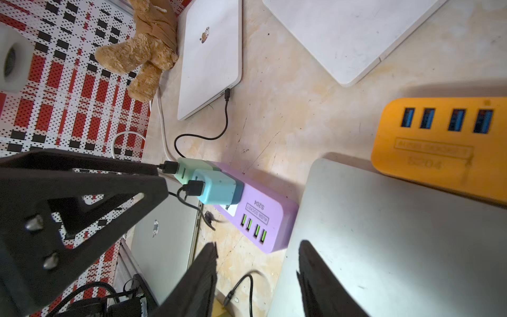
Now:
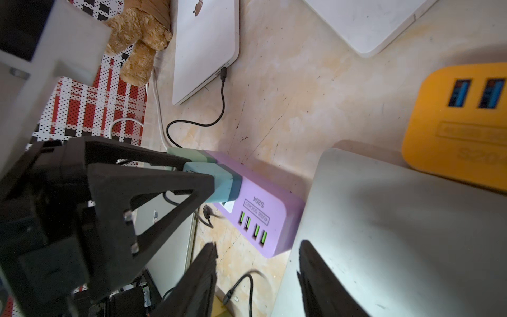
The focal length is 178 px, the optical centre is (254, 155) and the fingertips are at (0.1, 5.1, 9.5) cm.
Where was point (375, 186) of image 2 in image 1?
[354, 189]
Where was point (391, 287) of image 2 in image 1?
[369, 270]
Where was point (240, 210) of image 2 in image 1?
[242, 213]
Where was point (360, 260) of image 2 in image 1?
[344, 250]
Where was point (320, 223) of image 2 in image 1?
[312, 221]
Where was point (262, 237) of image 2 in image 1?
[262, 236]
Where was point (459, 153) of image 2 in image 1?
[409, 160]
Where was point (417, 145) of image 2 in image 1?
[381, 155]
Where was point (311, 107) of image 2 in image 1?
[304, 125]
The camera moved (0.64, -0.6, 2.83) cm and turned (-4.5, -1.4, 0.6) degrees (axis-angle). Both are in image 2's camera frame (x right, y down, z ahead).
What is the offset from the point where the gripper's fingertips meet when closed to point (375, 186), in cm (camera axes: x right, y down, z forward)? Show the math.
Match in image 1: (354, 189)
Lens distortion: small
Corrected for the turn = (354, 189) rotated by (4.5, 1.4, -0.6) degrees = (359, 174)
Shift in x = 359 - 375 = -16 px
Pixels from centre = 359 - 254 = 105 px
Depth = (focal length · move right - pixels from centre · move ahead) / shift = (178 · 0.64 - 105 · 2.83) / (-16) = (113.92 - 297.15) / (-16) = -183.23 / (-16) = 11.5 cm
Right of the camera = (x - centre x) · depth / focal length = (375 - 254) · 11.5 / 178 = 7.8 cm
Down from the camera = (y - centre y) · depth / focal length = (186 - 155) · 11.5 / 178 = 2.0 cm
Offset = (right, down, depth) - fingertips = (7.8, 2.0, 11.5) - (0.1, 5.1, 9.5) = (7.7, -3.1, 2.0) cm
If I closed now, would that point be between the fingertips? no
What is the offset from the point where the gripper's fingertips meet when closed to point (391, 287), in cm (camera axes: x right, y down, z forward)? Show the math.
Match in image 1: (369, 270)
Lens distortion: small
Corrected for the turn = (369, 270) rotated by (4.5, 1.4, -0.6) degrees = (371, 252)
Shift in y = 252 - 287 = -35 px
Pixels from centre = 252 - 155 = 97 px
Depth = (focal length · move down - pixels from centre · move ahead) / shift = (178 · (-0.6) - 97 · 2.83) / (-35) = (-106.8 - 274.51) / (-35) = -381.31 / (-35) = 10.9 cm
Right of the camera ≈ 8.4 cm
Down from the camera ≈ 7.6 cm
Offset = (right, down, depth) - fingertips = (8.4, 7.6, 10.9) - (0.1, 5.1, 9.5) = (8.3, 2.5, 1.4) cm
If I closed now, would that point be between the fingertips? no
